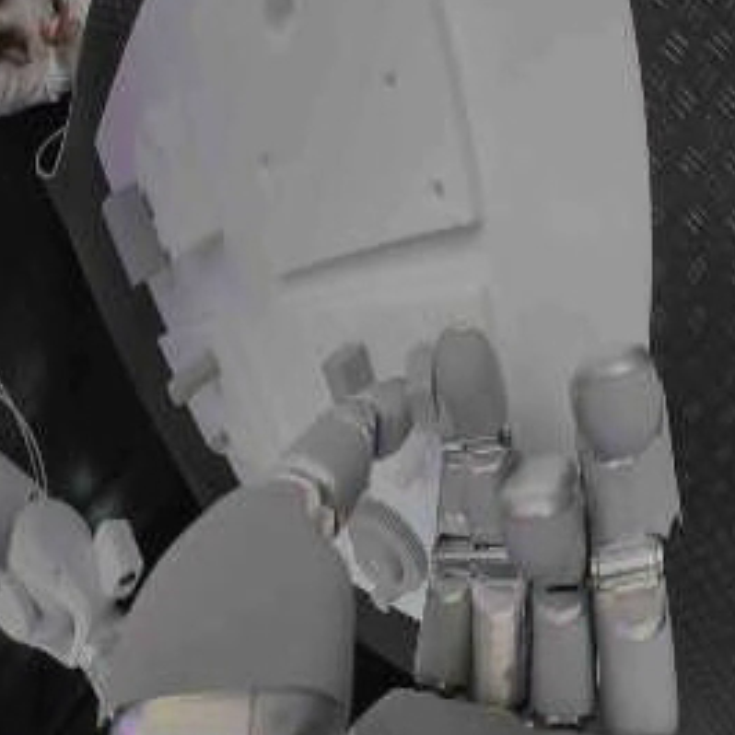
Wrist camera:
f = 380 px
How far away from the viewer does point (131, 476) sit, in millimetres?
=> Around 1041 millimetres.
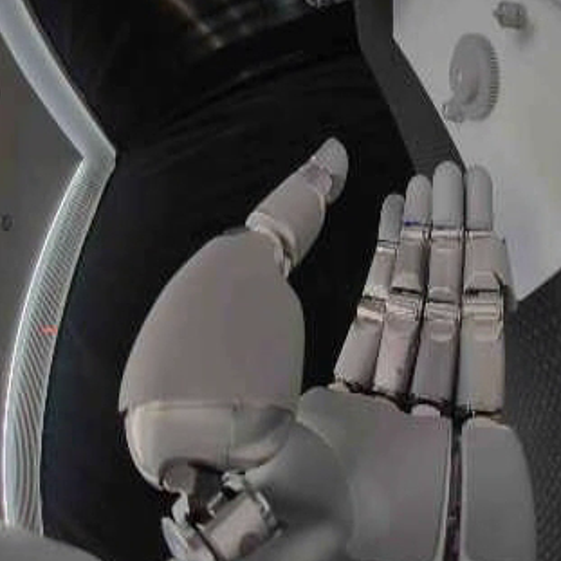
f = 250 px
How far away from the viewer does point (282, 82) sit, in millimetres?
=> Around 1207 millimetres.
